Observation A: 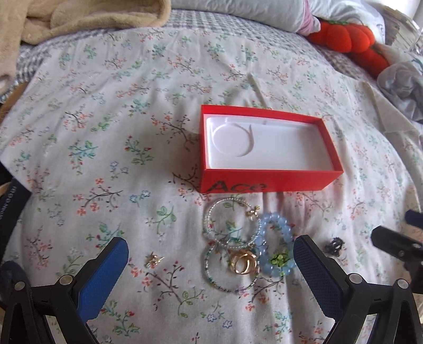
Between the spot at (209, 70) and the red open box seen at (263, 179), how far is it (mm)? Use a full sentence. The segment joining the red open box seen at (263, 179) and the spot at (209, 70) has a length of 292 mm.
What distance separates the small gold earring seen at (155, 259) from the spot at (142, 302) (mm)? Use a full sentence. The actual distance between the small gold earring seen at (155, 259) and the spot at (142, 302) is close to 50 mm.
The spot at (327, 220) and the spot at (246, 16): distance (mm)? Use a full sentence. The Euclidean distance from the spot at (327, 220) to the spot at (246, 16) measures 721 mm.
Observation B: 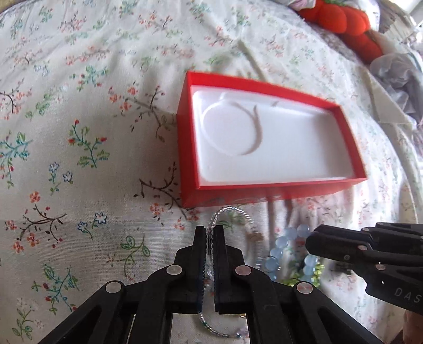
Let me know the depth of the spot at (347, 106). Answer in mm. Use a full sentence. Along the camera's viewing axis, the spot at (347, 106) is 304 mm out.
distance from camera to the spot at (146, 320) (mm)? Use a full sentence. The camera sees the spot at (146, 320) at a depth of 49 mm.
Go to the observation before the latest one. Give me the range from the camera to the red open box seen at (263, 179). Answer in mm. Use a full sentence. From the look of it, the red open box seen at (263, 179) is 208 mm from the camera.
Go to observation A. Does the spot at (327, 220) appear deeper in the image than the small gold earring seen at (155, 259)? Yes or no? Yes.
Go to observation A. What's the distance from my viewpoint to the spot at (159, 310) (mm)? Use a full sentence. The distance between the camera and the spot at (159, 310) comes out to 154 mm.
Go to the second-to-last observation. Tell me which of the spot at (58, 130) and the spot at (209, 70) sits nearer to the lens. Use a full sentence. Of the spot at (58, 130) and the spot at (209, 70), the shallower in depth is the spot at (58, 130).
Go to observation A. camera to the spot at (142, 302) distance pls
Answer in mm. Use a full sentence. Along the camera's viewing axis, the spot at (142, 302) is 155 mm out.
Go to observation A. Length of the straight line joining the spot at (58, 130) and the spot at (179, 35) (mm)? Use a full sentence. The actual distance between the spot at (58, 130) and the spot at (179, 35) is close to 329 mm.
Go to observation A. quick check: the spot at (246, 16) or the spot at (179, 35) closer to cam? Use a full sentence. Weighing the spot at (246, 16) against the spot at (179, 35) for camera distance, the nearer is the spot at (179, 35).
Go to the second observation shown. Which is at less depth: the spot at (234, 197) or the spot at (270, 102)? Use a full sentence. For the spot at (234, 197) versus the spot at (270, 102), closer to the camera is the spot at (234, 197).
